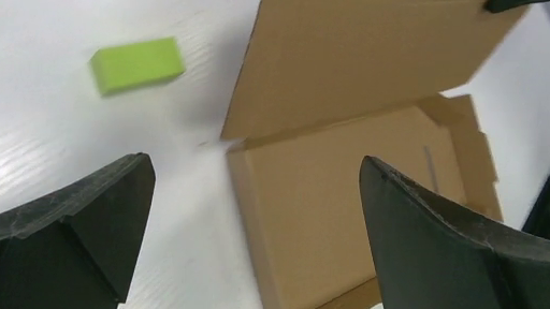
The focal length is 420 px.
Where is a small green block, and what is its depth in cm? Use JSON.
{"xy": [124, 68], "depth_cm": 25.2}
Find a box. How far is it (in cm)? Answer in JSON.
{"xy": [374, 25], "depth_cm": 24.5}
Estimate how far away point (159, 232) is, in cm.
26.8
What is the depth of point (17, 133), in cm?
23.7
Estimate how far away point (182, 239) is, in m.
0.28
